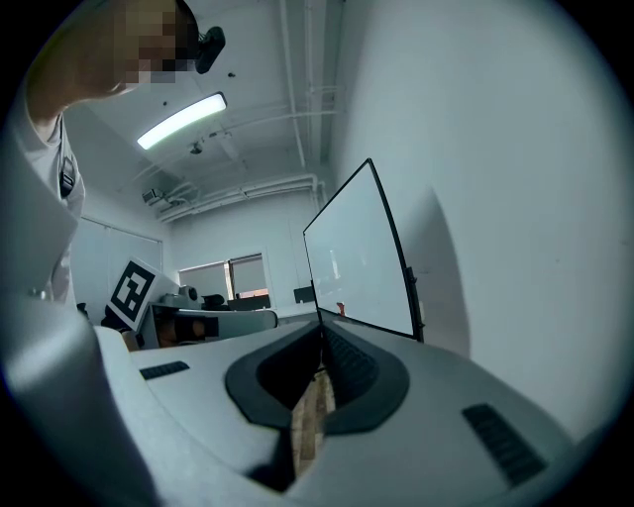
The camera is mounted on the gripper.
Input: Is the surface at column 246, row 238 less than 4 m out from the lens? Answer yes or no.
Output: yes
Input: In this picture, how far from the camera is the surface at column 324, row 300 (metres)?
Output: 1.40 m
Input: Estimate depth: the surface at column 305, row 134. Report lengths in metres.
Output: 2.19 m
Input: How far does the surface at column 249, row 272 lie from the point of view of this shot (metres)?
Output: 2.53 m
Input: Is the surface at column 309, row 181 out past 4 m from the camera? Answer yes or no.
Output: no
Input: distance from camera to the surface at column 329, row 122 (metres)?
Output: 1.91 m
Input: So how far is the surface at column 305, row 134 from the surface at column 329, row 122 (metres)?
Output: 0.48 m
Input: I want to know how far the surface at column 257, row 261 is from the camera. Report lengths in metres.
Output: 2.54 m
